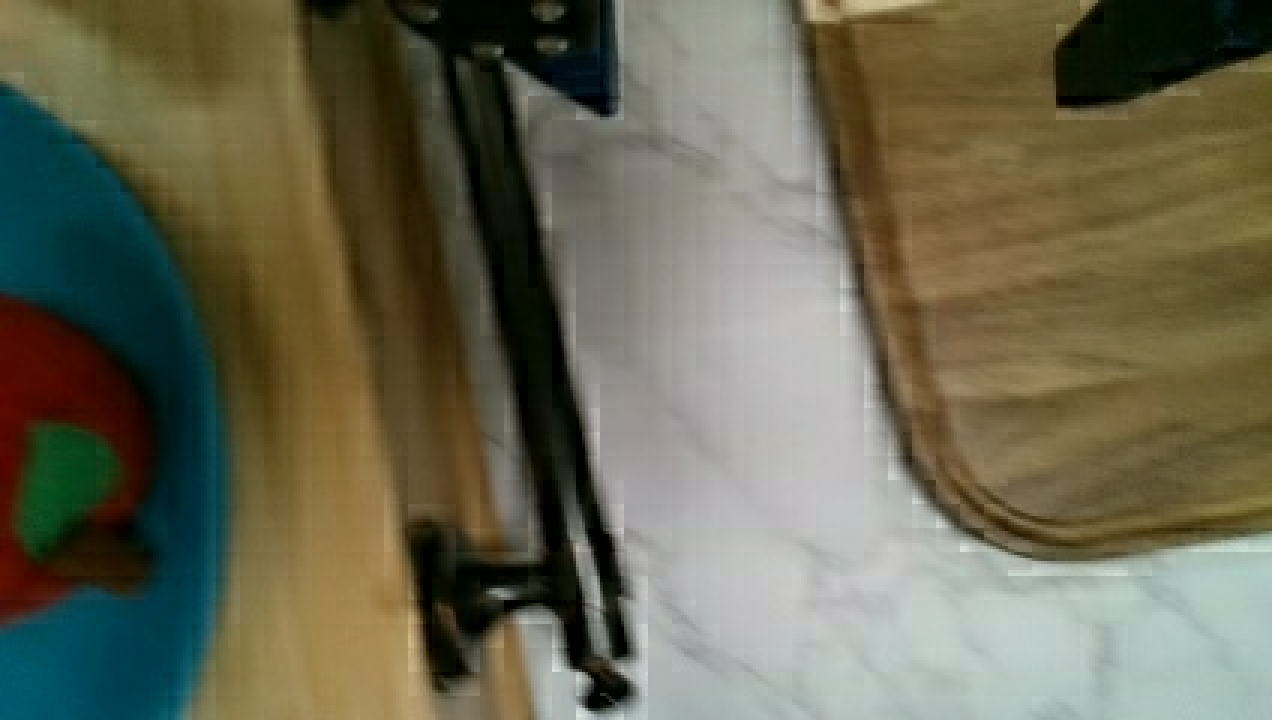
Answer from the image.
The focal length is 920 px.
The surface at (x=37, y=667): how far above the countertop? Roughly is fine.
135 mm
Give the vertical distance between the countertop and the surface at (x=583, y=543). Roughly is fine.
90 mm
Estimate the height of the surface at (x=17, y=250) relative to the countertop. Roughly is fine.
128 mm
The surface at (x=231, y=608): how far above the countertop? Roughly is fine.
131 mm
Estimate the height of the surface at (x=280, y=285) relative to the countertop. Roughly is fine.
130 mm
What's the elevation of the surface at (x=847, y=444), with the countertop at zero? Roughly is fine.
0 mm
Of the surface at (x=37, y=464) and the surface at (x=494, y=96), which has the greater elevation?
The surface at (x=37, y=464)
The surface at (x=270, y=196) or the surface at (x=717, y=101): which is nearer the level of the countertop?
The surface at (x=717, y=101)
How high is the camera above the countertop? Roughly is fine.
375 mm
